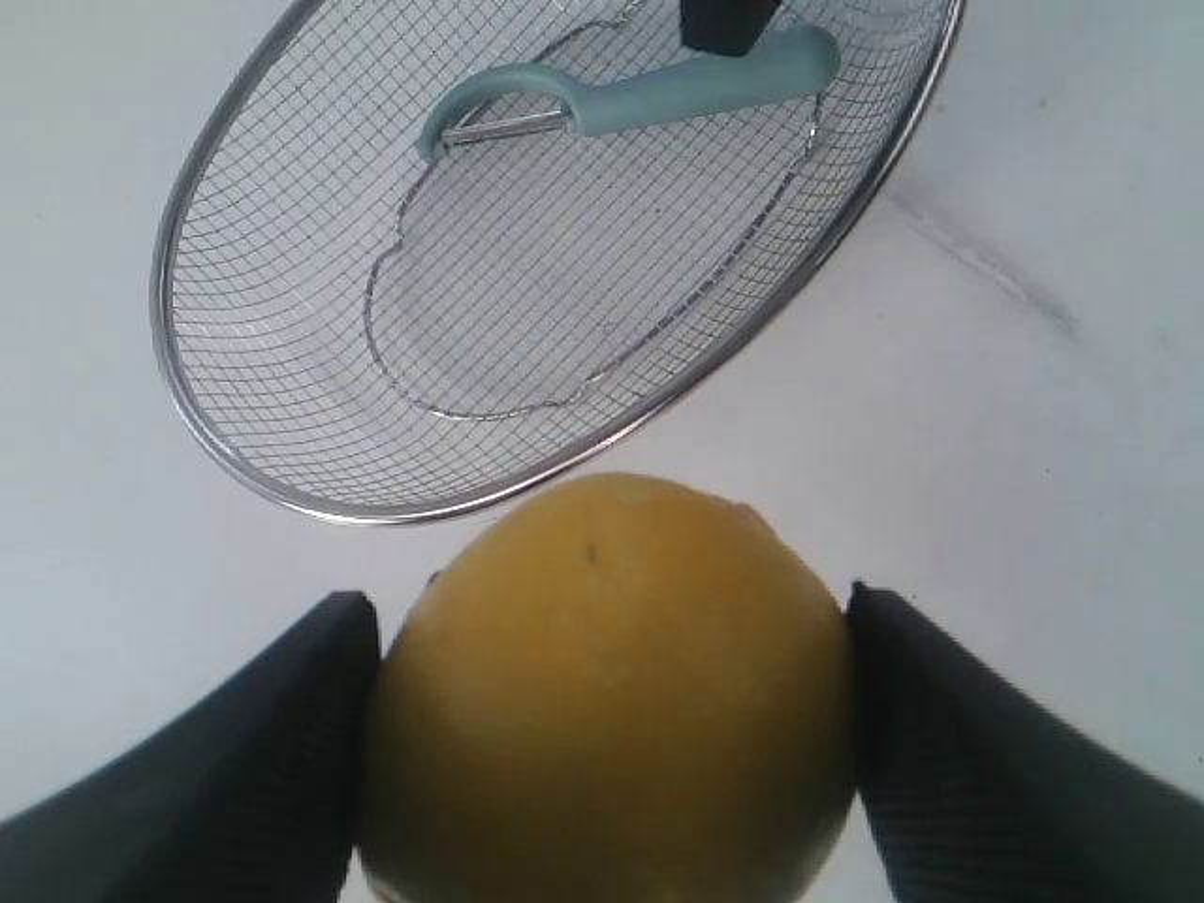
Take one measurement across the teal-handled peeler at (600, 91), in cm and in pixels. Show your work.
Actual size ≈ 16.6 cm
Edge pixels: (427, 120), (839, 53)
Size in pixels = √((839 - 427)² + (120 - 53)²) = 417 px
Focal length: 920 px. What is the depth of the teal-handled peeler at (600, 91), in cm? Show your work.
Distance = focal length · actual size / size in pixels = 920 · 16.6 / 417 = 36.6 cm
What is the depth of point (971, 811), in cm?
8.2
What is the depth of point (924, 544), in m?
0.298
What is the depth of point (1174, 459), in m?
0.286
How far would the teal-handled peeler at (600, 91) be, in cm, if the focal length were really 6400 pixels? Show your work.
Distance = focal length · actual size / size in pixels = 6400 · 16.6 / 417 = 254.8 cm
